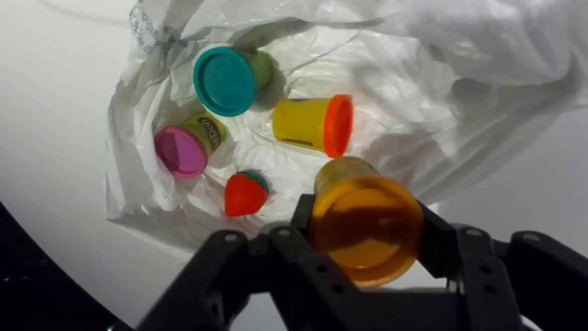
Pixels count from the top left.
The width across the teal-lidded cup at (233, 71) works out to 0.051 meters.
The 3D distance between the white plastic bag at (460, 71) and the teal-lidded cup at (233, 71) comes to 0.161 meters.
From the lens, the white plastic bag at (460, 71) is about 0.236 meters away.
